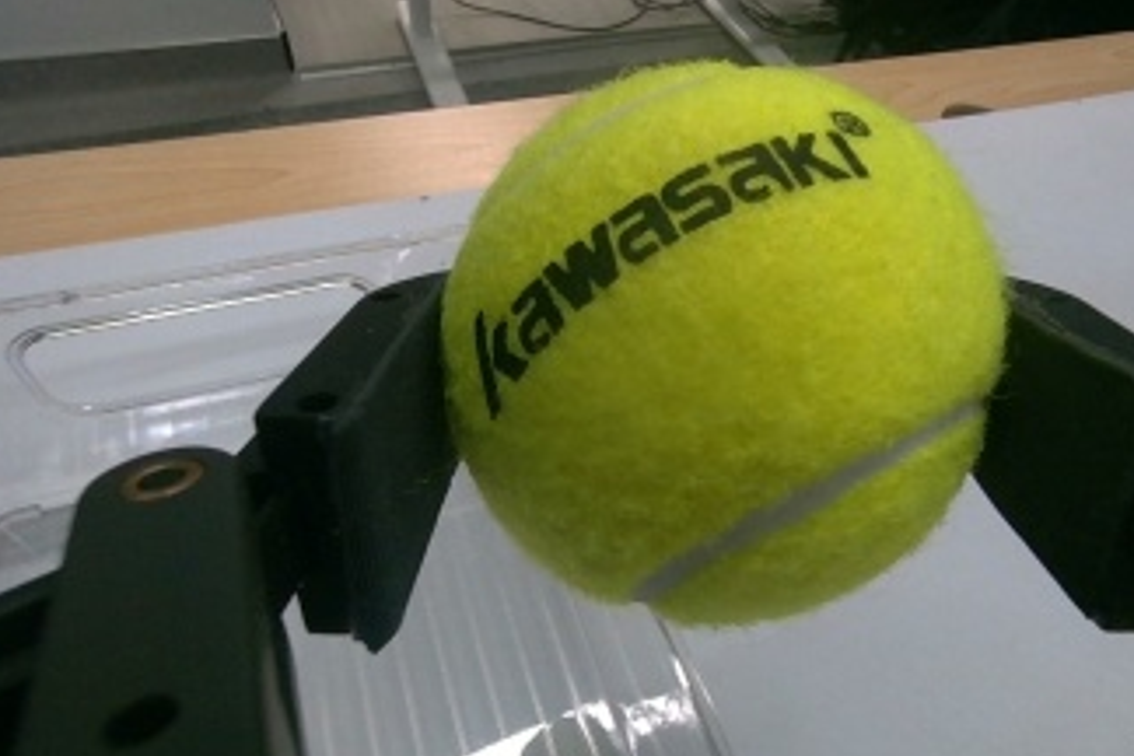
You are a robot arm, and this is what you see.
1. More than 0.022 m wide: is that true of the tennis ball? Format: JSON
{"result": true}
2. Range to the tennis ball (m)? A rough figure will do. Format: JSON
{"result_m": 0.06}
